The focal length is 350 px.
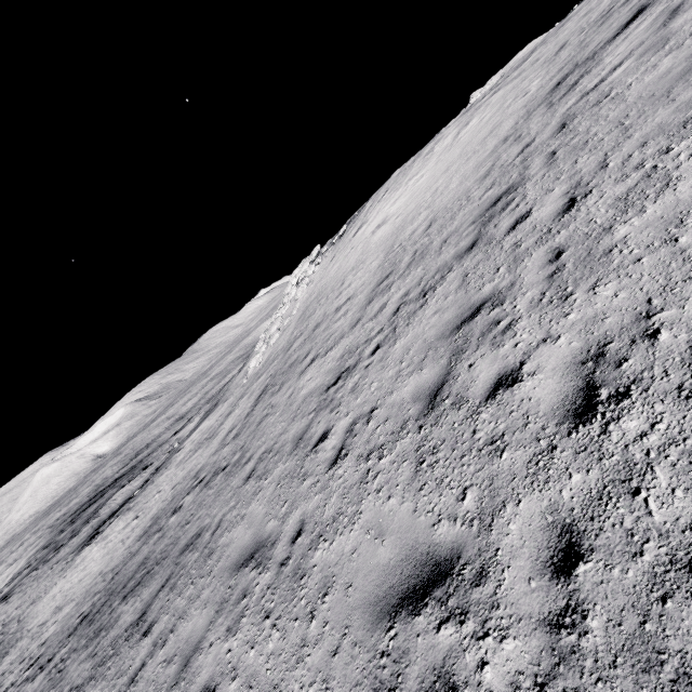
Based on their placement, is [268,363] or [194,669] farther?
[268,363]

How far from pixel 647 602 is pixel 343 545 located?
10.7 feet

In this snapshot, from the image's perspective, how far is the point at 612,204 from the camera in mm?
4938

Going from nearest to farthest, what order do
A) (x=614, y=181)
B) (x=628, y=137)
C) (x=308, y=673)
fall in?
(x=308, y=673), (x=614, y=181), (x=628, y=137)

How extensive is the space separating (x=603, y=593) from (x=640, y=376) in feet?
5.83

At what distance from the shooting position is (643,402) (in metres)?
2.86

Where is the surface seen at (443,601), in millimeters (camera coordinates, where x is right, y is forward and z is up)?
(861, 3043, -2249)

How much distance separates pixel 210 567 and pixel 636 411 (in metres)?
8.10

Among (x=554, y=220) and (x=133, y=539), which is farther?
(x=133, y=539)

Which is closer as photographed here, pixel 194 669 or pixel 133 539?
pixel 194 669

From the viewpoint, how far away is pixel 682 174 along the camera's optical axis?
14.0 feet

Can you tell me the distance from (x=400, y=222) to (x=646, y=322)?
38.9 feet

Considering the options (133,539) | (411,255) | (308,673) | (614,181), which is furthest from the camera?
(133,539)

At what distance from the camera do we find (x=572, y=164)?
22.0 feet

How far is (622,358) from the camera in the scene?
326 centimetres

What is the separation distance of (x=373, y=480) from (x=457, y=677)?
2.47m

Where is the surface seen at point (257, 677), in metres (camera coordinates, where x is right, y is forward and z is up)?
(-1.06, 4.16, -3.99)

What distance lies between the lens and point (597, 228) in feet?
15.9

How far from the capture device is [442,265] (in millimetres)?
8391

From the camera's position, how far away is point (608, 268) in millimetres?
4172

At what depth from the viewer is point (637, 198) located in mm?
4617

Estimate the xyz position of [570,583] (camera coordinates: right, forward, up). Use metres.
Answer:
(1.59, 2.45, -1.68)

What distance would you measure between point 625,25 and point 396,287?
32.9 feet
